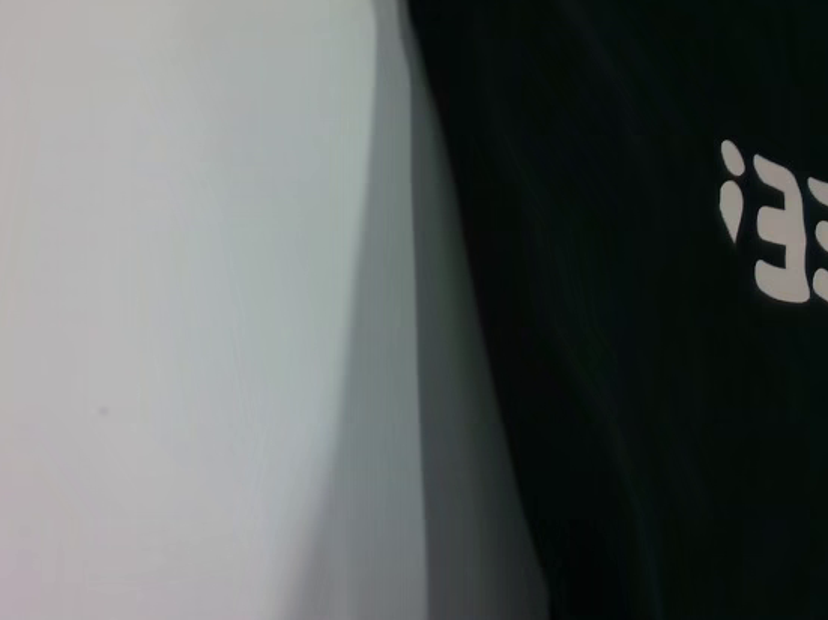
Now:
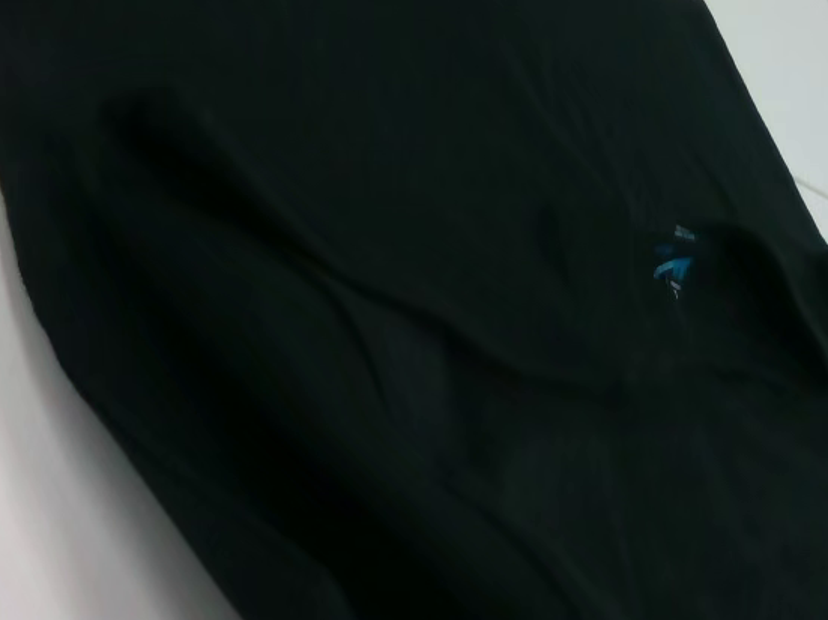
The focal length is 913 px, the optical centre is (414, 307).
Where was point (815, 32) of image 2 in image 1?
out of view
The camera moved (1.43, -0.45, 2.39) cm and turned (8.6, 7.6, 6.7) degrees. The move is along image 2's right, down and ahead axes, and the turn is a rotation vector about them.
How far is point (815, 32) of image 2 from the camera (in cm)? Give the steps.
Same point in image 1: out of view, so can't triangulate
Estimated depth: about 81.7 cm
